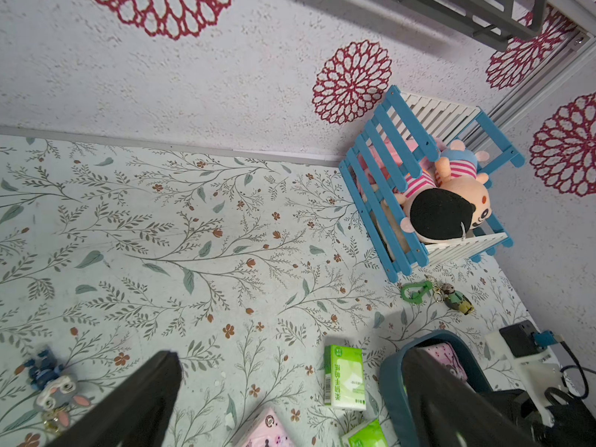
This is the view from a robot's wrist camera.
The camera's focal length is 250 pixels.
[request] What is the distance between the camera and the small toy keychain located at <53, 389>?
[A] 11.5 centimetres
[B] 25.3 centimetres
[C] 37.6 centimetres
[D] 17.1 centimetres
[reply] [B] 25.3 centimetres
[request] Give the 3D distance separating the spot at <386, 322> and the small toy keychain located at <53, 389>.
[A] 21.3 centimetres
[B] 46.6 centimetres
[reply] [B] 46.6 centimetres
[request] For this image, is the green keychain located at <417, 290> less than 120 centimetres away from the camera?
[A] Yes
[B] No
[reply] [A] Yes
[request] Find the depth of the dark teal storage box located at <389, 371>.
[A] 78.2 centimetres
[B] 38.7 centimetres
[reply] [B] 38.7 centimetres
